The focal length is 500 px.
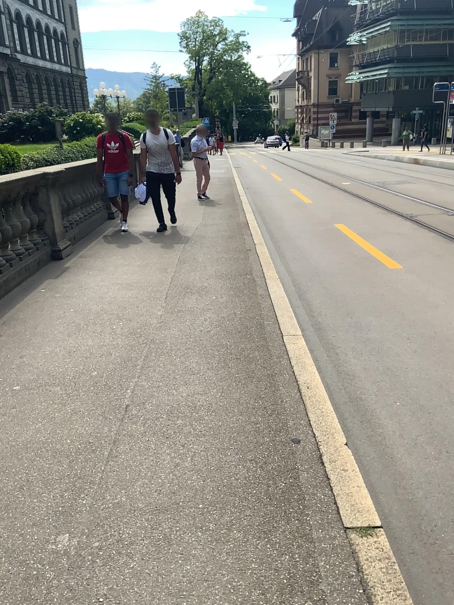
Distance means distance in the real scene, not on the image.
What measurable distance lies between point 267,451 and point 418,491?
2.26ft

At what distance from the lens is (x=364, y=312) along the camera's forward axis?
14.5ft

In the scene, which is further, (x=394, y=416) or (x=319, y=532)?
(x=394, y=416)

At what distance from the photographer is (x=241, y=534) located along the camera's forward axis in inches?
74.5

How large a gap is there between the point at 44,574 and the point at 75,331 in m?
2.29

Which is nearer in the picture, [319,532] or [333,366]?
[319,532]

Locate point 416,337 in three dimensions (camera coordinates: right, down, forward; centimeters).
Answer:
(145, 32, 383)

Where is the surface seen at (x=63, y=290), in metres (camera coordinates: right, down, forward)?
(-1.55, -0.05, 4.80)

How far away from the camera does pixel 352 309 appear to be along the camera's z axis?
14.7 ft

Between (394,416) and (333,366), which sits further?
(333,366)

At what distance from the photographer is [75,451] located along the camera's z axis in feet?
7.85

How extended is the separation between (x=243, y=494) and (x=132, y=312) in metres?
2.40

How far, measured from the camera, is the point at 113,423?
2.63 metres

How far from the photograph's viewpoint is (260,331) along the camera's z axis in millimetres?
3873

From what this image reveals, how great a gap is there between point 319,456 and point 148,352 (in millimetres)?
1528

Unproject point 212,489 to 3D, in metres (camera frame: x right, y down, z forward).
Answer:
(-0.06, 0.82, 2.14)

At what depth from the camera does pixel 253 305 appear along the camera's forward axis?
14.7 ft

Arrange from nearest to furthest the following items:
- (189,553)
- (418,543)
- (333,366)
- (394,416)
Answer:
(189,553) < (418,543) < (394,416) < (333,366)

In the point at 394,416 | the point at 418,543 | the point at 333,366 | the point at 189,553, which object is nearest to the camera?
the point at 189,553

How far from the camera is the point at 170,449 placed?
242 cm

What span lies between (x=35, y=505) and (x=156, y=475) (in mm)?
504

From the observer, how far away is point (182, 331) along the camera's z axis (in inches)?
151

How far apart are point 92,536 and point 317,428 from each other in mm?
1203
